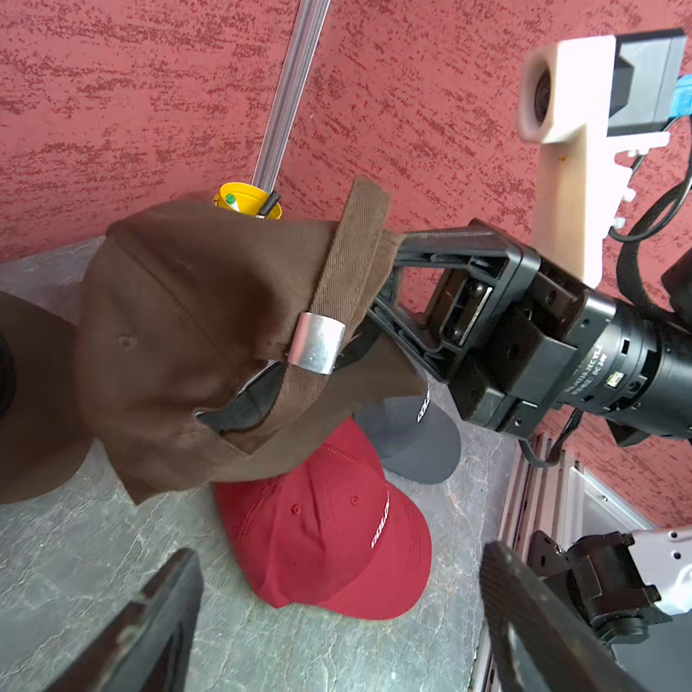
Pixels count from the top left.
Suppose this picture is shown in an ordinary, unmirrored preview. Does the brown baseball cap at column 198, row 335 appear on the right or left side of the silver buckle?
left

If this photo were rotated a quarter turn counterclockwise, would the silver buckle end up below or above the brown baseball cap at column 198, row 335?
above

